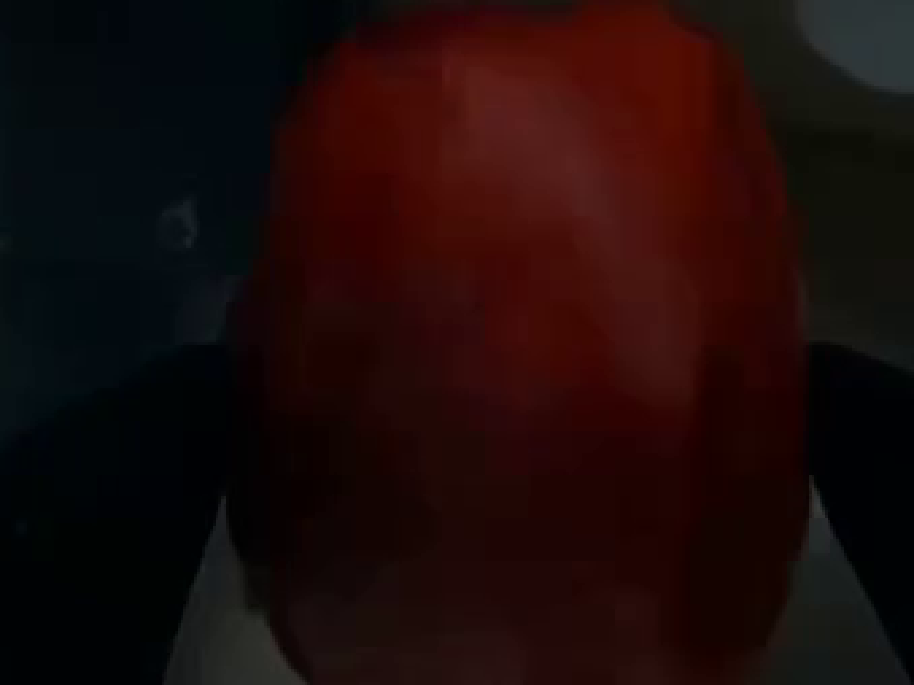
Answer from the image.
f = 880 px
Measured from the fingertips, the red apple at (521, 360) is 0.02 meters away.
